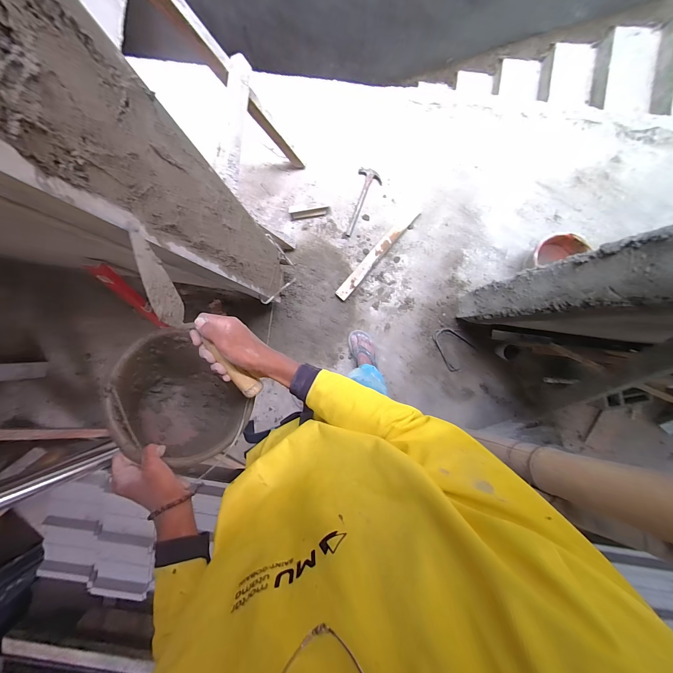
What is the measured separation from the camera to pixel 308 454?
420 millimetres

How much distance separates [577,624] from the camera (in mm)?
143

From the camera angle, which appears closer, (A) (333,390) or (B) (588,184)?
(A) (333,390)

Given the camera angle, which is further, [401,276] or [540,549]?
[401,276]

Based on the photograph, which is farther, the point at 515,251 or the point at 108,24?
the point at 108,24

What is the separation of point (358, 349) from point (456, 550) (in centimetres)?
110.5

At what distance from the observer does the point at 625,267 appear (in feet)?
1.720

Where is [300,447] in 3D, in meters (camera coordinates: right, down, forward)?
(-0.053, 0.166, 0.431)

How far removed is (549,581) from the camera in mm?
160

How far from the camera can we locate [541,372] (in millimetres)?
1179

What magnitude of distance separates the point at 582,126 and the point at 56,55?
1784mm

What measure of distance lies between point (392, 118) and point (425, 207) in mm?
452

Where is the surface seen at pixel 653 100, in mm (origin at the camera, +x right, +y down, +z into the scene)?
(1811, -1348, 1653)

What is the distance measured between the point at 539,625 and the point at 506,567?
2.6cm

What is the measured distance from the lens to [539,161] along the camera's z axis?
4.072ft

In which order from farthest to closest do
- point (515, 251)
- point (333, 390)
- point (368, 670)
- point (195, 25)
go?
point (515, 251), point (195, 25), point (333, 390), point (368, 670)

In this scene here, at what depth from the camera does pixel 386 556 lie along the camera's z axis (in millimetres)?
216

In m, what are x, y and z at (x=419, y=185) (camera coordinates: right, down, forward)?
(0.376, -0.681, 1.304)

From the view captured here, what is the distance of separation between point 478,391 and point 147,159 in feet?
4.340

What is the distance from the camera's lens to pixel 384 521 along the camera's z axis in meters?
0.249

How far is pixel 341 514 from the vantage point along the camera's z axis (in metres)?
0.278

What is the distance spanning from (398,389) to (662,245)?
97.5 centimetres

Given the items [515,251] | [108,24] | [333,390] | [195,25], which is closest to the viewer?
[333,390]
